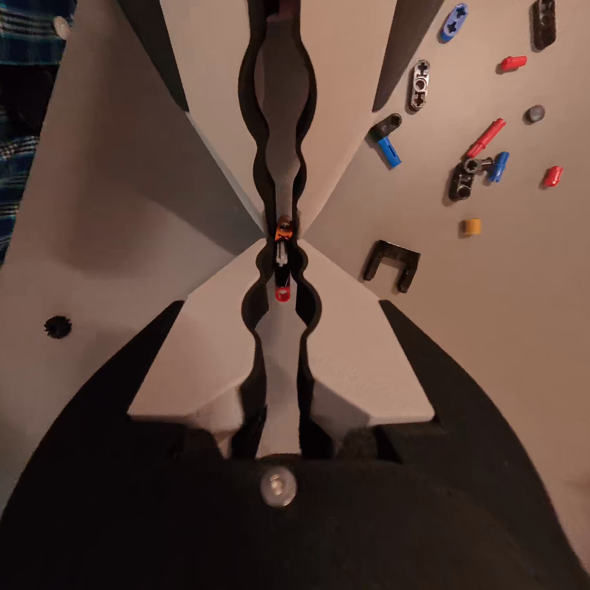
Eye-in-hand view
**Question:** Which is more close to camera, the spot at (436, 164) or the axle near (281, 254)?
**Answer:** the axle near (281, 254)

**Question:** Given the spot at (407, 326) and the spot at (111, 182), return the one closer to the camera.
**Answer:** the spot at (407, 326)

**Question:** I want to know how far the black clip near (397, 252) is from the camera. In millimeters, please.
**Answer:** 169 mm

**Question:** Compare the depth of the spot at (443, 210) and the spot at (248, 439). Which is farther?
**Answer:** the spot at (248, 439)

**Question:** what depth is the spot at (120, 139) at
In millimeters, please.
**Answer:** 160 mm

